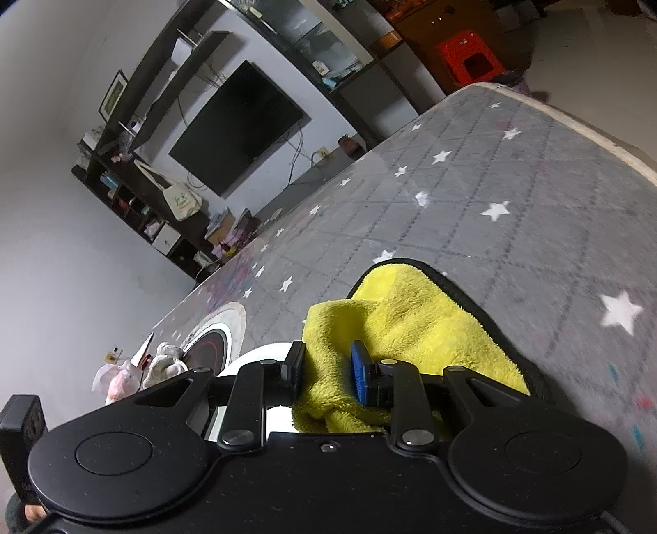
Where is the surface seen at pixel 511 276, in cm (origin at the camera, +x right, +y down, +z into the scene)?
(10.9, 0.3, 16.0)

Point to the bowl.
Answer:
[262,353]

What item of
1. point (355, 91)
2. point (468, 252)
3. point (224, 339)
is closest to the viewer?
point (468, 252)

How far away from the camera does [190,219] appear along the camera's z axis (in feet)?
8.168

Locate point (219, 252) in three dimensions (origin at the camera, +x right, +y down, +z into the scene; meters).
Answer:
(-0.904, -0.159, 2.441)

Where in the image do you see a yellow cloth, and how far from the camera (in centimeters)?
(407, 329), 15.0 centimeters

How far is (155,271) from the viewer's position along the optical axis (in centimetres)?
238.8

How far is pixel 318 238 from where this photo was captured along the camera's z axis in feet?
1.282

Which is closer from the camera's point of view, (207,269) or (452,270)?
(452,270)

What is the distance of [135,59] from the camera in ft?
5.036

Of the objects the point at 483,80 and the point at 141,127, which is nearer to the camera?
the point at 483,80

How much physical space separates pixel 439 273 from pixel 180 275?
2774 mm

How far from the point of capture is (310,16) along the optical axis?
1416mm

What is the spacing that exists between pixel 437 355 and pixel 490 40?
227.3cm

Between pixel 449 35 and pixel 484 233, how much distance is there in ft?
6.921

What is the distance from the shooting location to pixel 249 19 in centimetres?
125.0

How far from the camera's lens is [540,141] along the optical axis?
201 millimetres

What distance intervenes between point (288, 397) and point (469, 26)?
2.319 m

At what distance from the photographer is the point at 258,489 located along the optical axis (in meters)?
0.042
